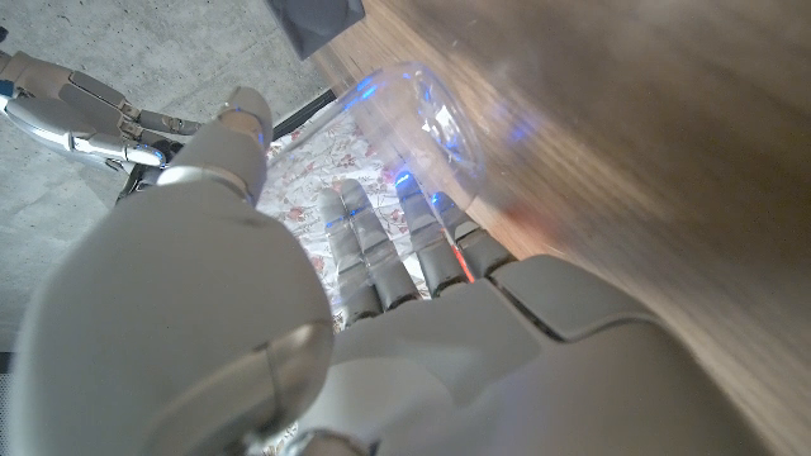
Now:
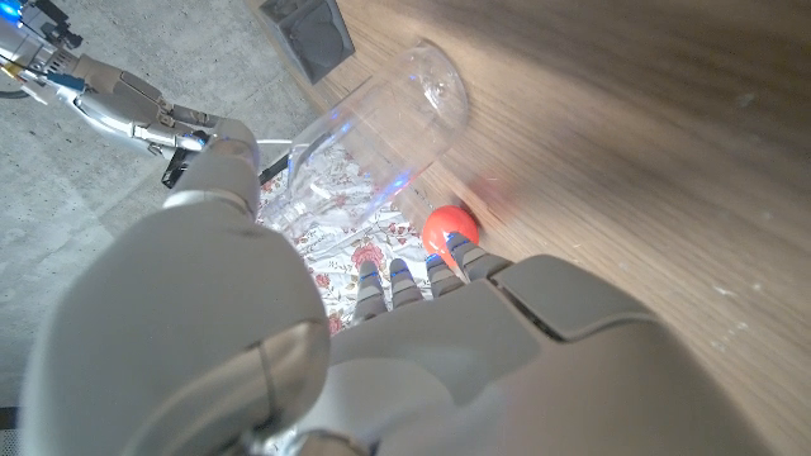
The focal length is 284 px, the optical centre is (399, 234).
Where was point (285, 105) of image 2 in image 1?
[288, 63]
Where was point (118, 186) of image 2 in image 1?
hidden
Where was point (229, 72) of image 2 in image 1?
[224, 18]
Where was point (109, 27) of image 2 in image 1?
out of view
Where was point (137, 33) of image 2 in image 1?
out of view
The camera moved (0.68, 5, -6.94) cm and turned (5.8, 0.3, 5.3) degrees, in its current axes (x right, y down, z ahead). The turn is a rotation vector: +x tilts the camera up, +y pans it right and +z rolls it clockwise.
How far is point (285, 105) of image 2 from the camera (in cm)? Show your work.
In image 1: (288, 63)
Lens distortion: small, but non-square pixels can throw off triangulation
Depth by eye ≈ 98.3 cm
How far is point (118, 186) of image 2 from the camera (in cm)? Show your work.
In image 1: hidden, so can't triangulate
Depth by eye ≈ 84.8 cm
